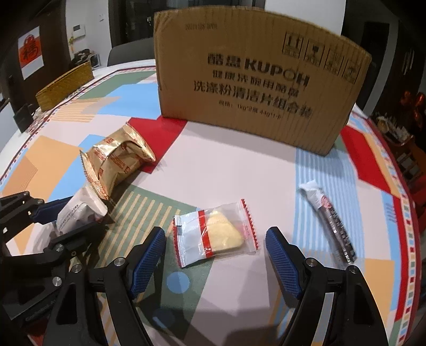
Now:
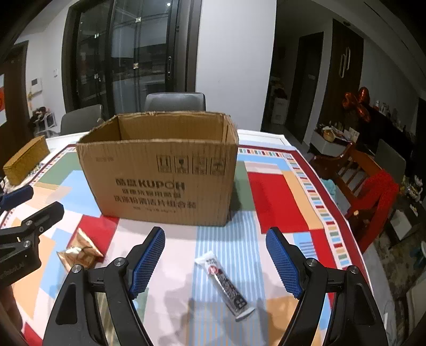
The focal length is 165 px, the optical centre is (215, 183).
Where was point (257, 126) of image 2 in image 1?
hidden
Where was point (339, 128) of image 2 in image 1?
[393, 123]
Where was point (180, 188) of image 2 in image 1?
[301, 83]
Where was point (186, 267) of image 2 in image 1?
[286, 192]
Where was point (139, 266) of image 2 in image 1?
on the gripper
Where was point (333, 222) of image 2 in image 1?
[406, 197]
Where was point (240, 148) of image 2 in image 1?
hidden
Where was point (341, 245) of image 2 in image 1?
[410, 223]
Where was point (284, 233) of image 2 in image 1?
[374, 187]
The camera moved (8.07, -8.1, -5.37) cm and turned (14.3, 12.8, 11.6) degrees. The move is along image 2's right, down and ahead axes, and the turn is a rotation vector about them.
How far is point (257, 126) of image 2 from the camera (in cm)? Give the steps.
Match in image 1: hidden, so can't triangulate
Estimated depth ≈ 136.5 cm
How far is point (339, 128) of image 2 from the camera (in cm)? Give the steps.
Match in image 1: (393, 123)
Lens distortion: too large to triangulate
Estimated depth ≈ 186.7 cm
